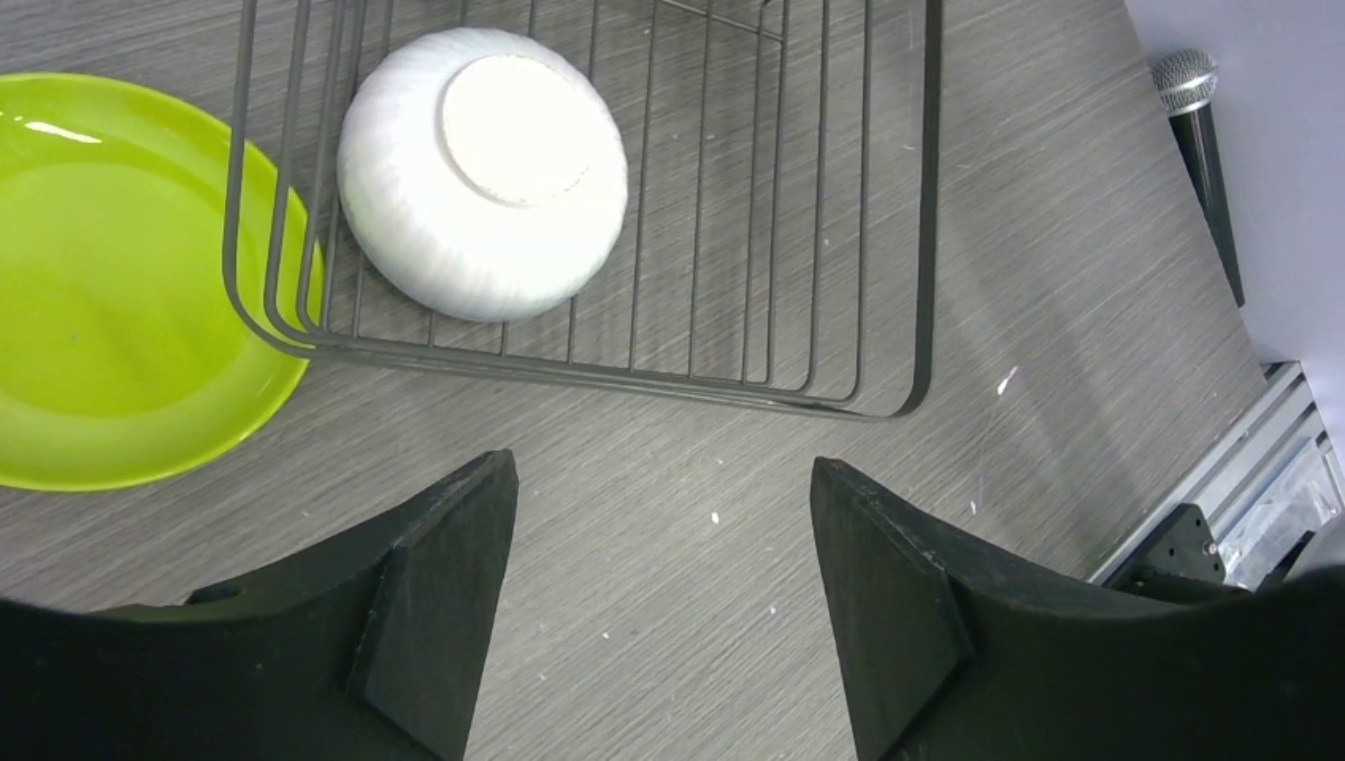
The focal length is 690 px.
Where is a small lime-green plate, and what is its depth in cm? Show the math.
Position in the image: (141, 379)
Endpoints: (153, 91), (153, 479)
Apparent size = 479 − 91 = 388 px
Physical size ≈ 14.6 cm
Distance = focal length × physical size ÷ apparent size = 690 × 14.6 ÷ 388 = 26.0 cm
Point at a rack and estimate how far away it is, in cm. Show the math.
Position in the image: (754, 305)
Endpoints: (227, 192), (935, 211)
Apparent size = √((935 − 227)² + (211 − 192)²) = 708 px
Physical size ≈ 38.7 cm
Distance = focal length × physical size ÷ apparent size = 690 × 38.7 ÷ 708 = 37.7 cm
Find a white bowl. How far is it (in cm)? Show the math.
Position in the image: (478, 157)
Endpoints: (376, 68), (587, 279)
Apparent size = √((587 − 376)² + (279 − 68)²) = 298 px
Physical size ≈ 10.5 cm
Distance = focal length × physical size ÷ apparent size = 690 × 10.5 ÷ 298 = 24.3 cm
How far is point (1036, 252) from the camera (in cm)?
48.0
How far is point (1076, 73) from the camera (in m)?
0.514
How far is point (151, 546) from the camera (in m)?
0.261
